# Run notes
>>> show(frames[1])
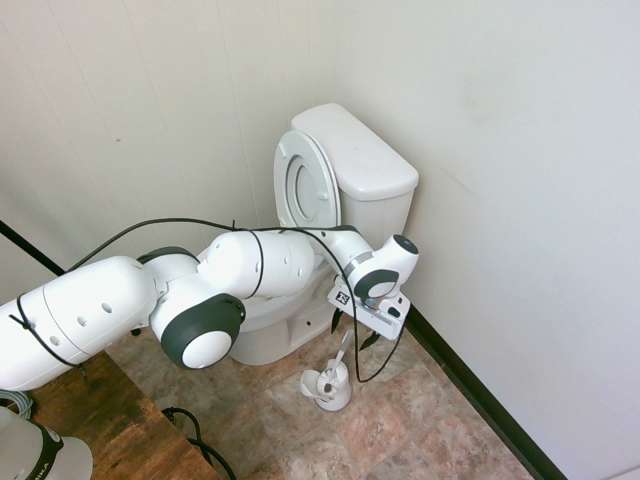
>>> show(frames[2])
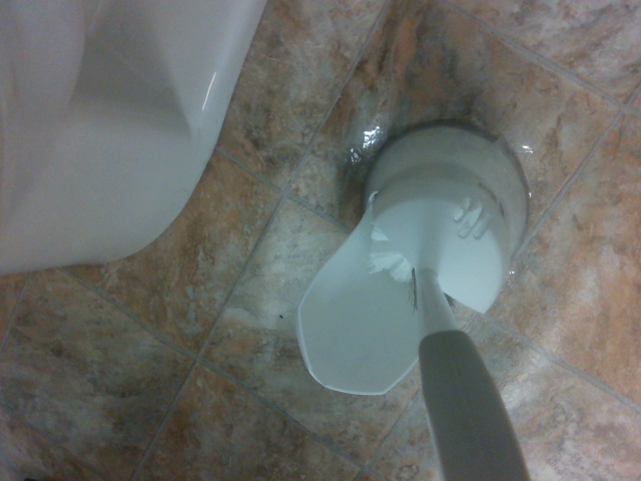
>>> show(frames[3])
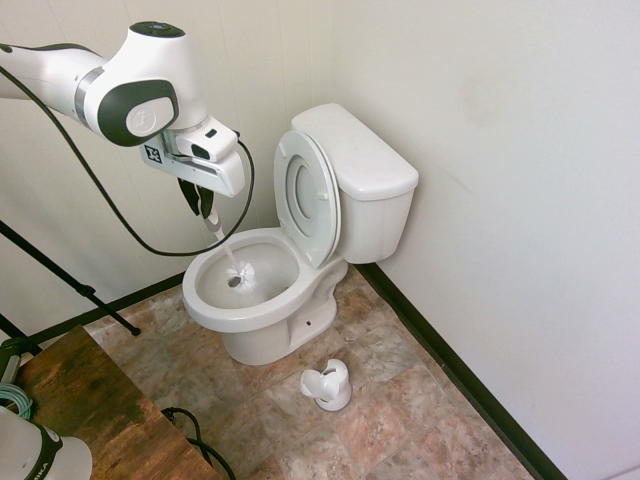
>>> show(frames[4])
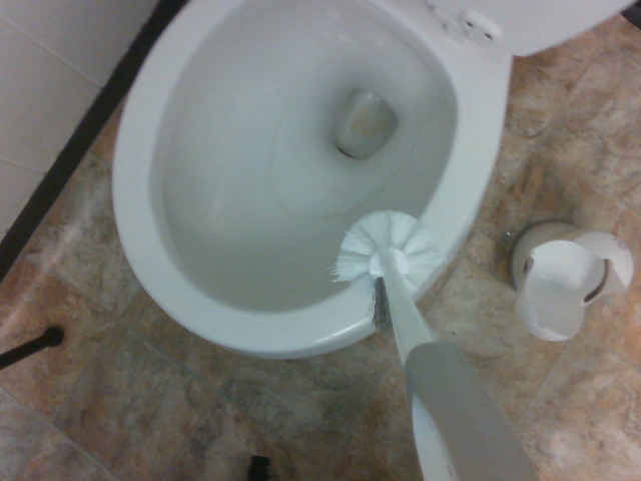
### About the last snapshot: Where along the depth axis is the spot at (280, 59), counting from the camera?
0.72 metres

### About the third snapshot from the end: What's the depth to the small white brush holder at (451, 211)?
0.34 metres

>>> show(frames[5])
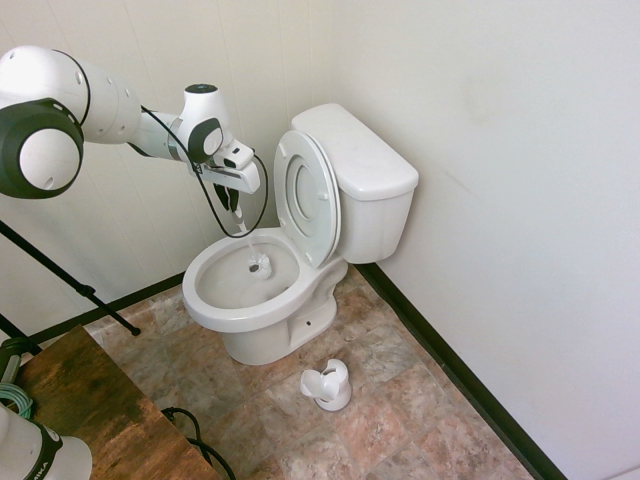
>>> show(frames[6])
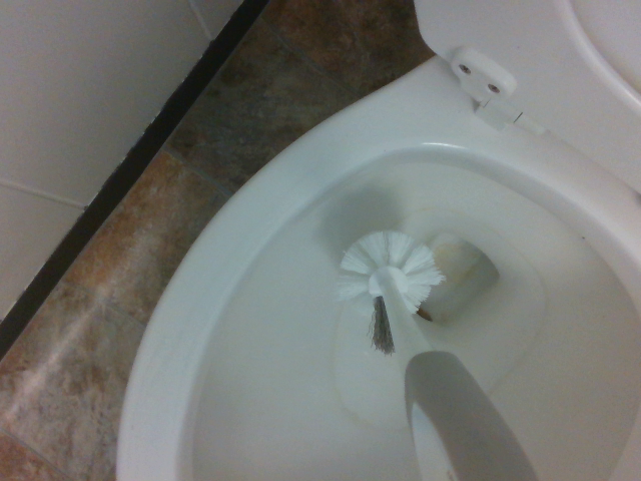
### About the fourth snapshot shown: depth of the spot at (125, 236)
0.60 metres

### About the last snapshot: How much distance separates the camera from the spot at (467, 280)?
0.64 metres

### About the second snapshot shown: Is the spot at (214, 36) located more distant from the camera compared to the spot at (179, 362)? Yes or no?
No

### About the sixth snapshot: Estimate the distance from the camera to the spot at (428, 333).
0.61 metres

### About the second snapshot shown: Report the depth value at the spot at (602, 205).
0.46 metres

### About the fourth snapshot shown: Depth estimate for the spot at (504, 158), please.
0.93 metres

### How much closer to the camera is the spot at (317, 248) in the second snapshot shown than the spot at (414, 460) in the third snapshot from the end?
0.38 metres

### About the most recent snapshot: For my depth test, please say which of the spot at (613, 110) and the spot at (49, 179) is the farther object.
The spot at (49, 179)

